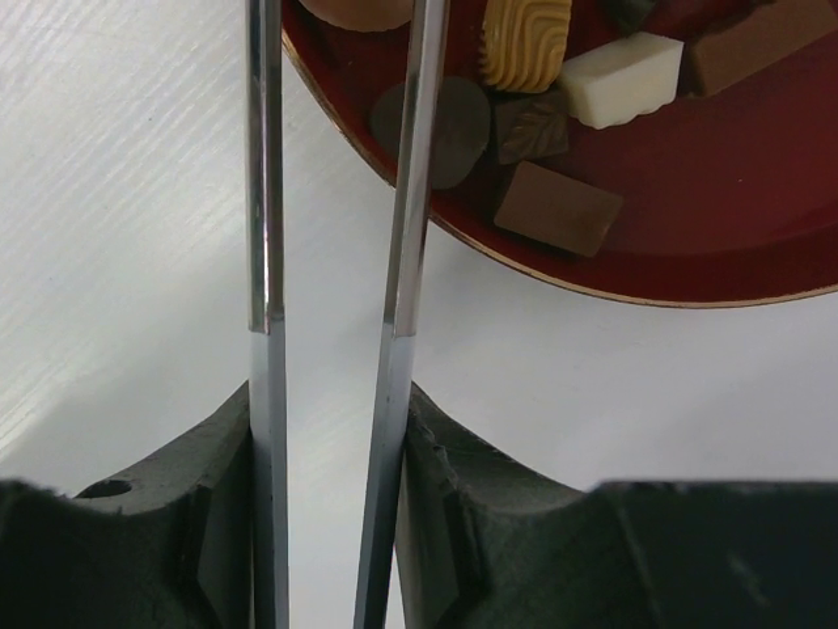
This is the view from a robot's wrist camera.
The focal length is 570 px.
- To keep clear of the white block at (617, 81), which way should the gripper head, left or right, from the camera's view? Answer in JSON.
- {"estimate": "left"}
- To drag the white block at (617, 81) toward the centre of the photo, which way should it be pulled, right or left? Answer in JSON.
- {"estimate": "left"}
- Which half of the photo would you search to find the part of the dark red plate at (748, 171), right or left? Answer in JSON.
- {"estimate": "right"}
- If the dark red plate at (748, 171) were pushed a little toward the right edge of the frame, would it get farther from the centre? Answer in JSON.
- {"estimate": "yes"}
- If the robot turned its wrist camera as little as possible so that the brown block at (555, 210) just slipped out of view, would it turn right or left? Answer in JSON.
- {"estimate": "left"}
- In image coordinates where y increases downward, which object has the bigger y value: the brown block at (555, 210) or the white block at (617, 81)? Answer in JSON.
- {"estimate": "the brown block"}
